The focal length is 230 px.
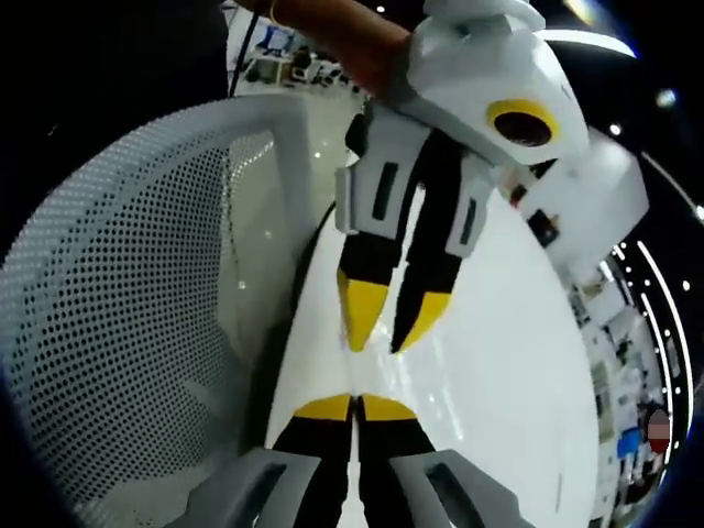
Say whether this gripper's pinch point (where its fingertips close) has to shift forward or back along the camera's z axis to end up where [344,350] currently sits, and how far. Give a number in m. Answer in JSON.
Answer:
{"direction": "forward", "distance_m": 0.084}

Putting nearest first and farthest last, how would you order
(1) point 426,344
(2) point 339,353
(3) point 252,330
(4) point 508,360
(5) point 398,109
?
(5) point 398,109
(3) point 252,330
(2) point 339,353
(1) point 426,344
(4) point 508,360

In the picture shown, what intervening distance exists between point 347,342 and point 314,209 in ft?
0.60

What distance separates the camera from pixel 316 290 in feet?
0.77

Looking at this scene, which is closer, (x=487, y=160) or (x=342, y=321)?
(x=487, y=160)

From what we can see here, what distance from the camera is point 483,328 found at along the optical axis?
1.074 feet

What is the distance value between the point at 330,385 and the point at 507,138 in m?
0.21

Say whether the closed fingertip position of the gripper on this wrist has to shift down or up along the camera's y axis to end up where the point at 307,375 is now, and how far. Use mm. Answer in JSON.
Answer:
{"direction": "down", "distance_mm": 24}

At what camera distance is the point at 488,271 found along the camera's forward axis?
0.45 meters

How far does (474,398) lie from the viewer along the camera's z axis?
0.793 feet

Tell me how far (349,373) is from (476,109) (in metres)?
0.21

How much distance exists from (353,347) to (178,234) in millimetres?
133

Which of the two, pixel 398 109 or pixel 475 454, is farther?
pixel 475 454

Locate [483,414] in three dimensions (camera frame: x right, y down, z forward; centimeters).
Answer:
(17.0, 17.2, 23.3)

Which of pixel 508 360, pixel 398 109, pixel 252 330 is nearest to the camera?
pixel 398 109

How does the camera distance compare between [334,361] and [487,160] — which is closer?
[487,160]

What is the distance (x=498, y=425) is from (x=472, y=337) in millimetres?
142

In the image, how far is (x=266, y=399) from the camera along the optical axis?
164 millimetres

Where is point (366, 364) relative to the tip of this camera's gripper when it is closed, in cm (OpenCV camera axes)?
(0.2, 2.3, 8.5)

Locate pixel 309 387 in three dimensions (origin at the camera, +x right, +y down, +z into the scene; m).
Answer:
(-0.036, 0.088, 0.178)

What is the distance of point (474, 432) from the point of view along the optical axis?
212 mm

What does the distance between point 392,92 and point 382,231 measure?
0.07 meters

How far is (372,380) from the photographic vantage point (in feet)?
0.67

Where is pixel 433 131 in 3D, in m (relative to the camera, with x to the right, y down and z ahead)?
(0.043, -0.080, 0.099)

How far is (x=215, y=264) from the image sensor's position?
0.499ft

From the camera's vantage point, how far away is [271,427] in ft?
0.48

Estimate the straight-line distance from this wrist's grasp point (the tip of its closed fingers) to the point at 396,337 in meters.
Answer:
0.03
